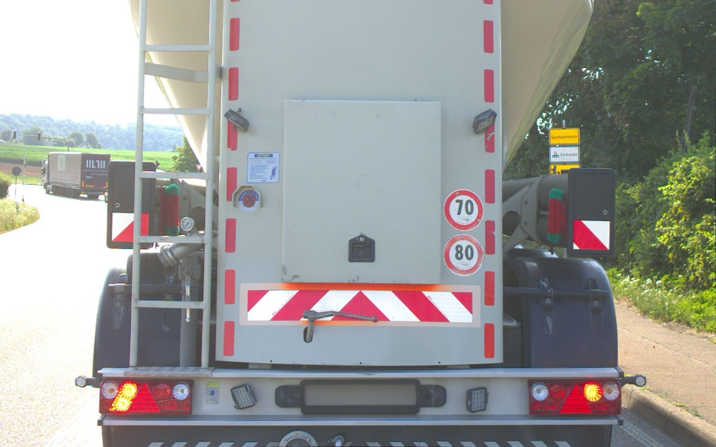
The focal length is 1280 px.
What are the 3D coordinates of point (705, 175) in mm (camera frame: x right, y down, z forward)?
(5025, -625, 18349)

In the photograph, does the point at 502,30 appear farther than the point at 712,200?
No

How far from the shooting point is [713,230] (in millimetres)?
17485

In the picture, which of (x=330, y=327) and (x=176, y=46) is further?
(x=176, y=46)

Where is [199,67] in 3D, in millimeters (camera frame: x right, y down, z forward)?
(-811, -780, 6626)

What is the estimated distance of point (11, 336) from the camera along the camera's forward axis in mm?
13767

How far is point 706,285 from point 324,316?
1319cm

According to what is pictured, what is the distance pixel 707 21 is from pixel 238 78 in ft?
63.7

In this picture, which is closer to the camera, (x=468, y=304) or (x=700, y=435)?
(x=468, y=304)

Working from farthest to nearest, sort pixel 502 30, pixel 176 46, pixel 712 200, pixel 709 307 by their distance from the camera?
1. pixel 712 200
2. pixel 709 307
3. pixel 176 46
4. pixel 502 30

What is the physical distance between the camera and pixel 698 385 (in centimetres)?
1012

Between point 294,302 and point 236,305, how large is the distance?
271 millimetres

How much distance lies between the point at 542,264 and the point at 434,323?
6.68 ft

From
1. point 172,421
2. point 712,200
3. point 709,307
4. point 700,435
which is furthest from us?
point 712,200

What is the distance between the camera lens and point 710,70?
28567mm

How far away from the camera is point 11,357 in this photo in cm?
1209

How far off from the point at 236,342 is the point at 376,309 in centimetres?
66

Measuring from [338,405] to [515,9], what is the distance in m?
2.08

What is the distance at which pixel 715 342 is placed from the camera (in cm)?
1361

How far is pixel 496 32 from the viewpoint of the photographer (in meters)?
6.12

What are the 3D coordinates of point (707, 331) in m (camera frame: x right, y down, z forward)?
(3.91, 1.24, 14.19)

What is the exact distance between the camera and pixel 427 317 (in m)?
5.88

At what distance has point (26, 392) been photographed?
999 cm
